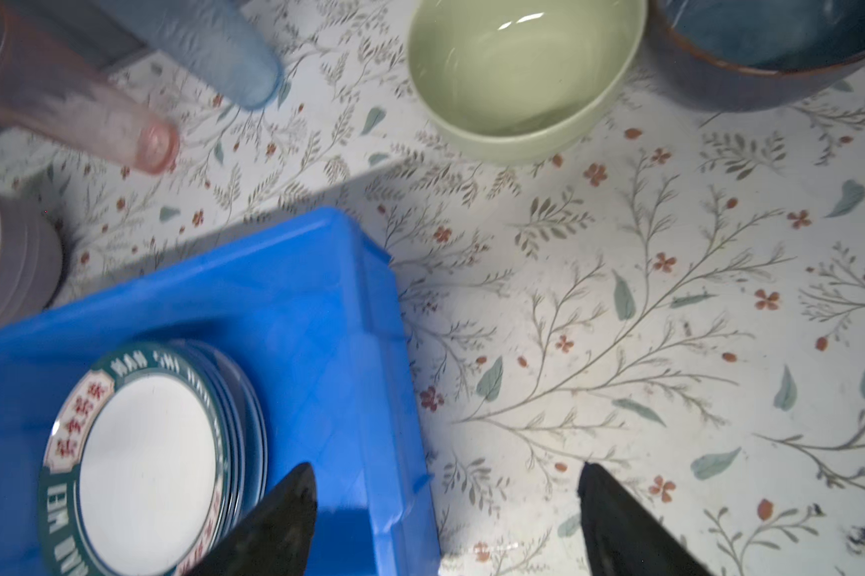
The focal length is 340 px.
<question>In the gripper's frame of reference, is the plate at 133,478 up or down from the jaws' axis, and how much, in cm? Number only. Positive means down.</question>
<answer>17.4</answer>
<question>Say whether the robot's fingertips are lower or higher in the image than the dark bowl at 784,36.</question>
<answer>lower</answer>
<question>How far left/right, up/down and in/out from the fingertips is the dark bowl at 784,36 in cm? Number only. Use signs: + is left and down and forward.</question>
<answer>[-23.8, -13.1, 22.0]</answer>
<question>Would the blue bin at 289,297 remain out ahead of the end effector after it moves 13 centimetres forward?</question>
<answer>yes</answer>
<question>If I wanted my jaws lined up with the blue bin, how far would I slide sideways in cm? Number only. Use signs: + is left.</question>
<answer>14.0</answer>
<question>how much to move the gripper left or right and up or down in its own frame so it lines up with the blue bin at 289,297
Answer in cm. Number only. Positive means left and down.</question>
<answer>[14.0, 5.3]</answer>
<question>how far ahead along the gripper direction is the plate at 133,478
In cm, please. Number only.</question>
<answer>12.8</answer>
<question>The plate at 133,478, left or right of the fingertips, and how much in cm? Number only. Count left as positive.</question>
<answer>26.5</answer>
